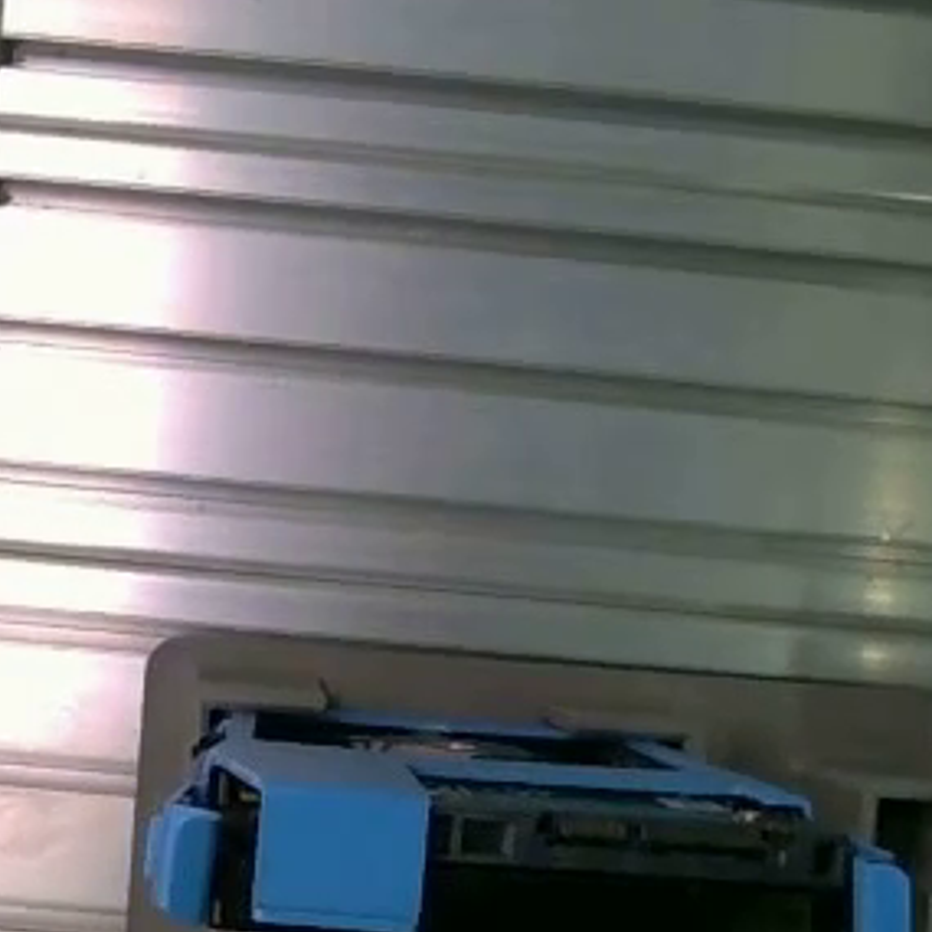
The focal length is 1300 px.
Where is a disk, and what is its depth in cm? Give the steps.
Position in the image: (547, 845)
Opposite edges: (154, 812), (910, 878)
Apparent span = sqrt((910 - 154)^2 + (878 - 812)^2) = 759 px
Real span ≈ 11.5 cm
Depth = focal length * real span / apparent span = 1300 * 11.5 / 759 = 19.7 cm
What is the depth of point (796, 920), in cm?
20.2
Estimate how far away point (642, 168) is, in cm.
36.4
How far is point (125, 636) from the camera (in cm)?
35.8
